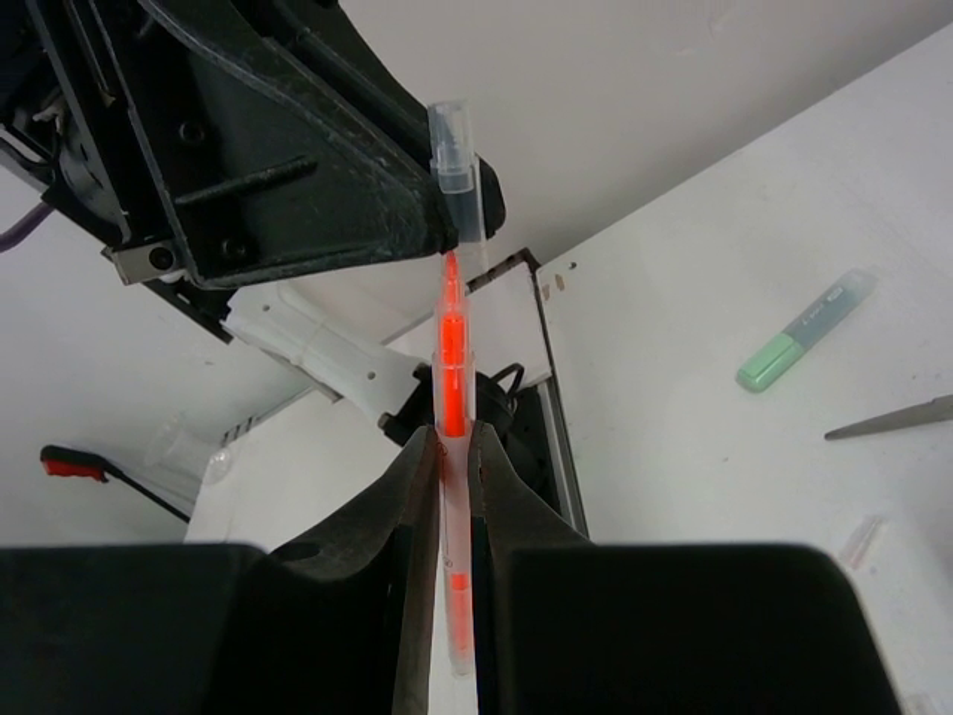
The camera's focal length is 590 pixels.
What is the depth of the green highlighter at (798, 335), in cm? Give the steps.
Actual size ≈ 12.0 cm
Edge pixels: (744, 386), (867, 274)
Size in the image = √((867 − 744)² + (386 − 274)²) = 166 px
Distance from the camera = focal length × actual size / size in the image = 590 × 12.0 / 166 = 42.7 cm
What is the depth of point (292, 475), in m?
0.766
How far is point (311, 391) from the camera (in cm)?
87.1
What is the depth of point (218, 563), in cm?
3.3
